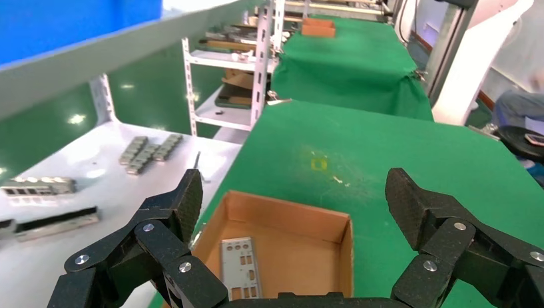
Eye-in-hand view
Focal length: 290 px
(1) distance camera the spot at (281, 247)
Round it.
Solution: Depth: 40 centimetres.
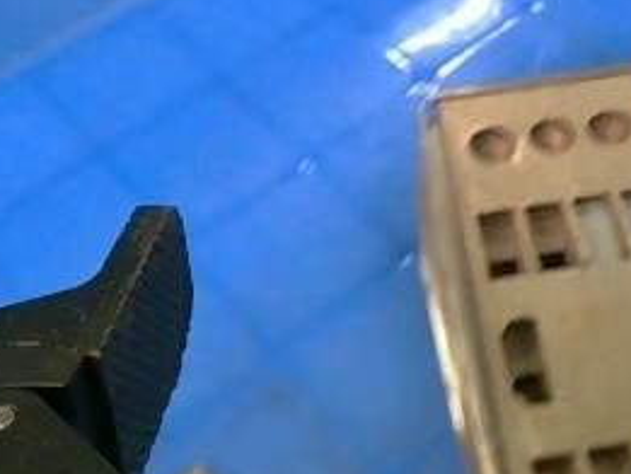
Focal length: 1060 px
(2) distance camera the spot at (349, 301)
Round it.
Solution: Depth: 22 centimetres.
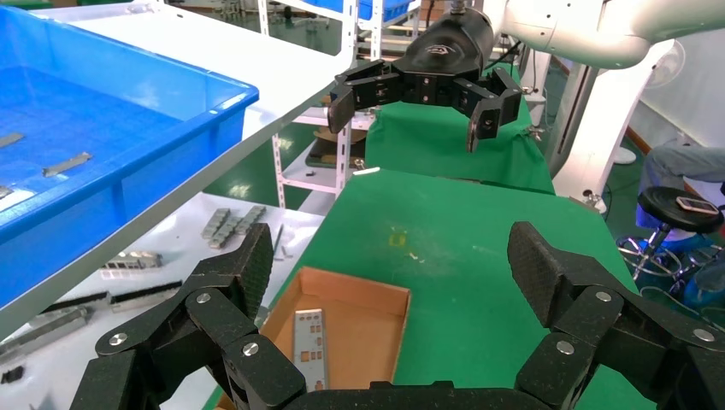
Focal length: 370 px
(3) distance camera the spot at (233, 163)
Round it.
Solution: Depth: 43 centimetres.
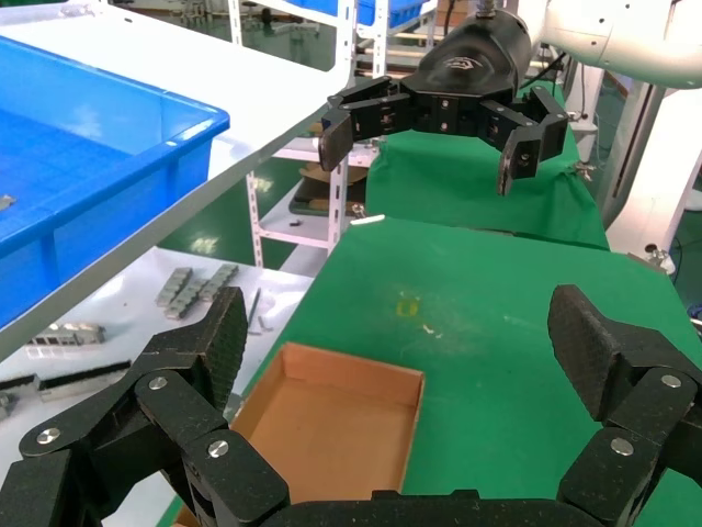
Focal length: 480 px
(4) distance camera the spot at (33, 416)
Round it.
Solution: Depth: 69 centimetres.
